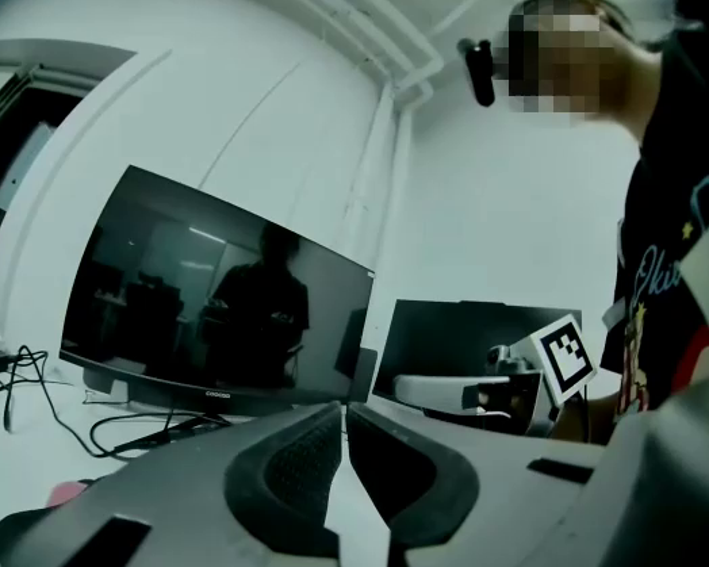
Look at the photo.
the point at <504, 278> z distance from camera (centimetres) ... 70.1
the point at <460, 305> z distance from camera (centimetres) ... 56.1
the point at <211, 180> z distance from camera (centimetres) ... 51.8
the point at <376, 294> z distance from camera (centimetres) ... 82.7
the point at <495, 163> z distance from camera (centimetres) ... 89.3
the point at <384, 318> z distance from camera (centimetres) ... 80.9
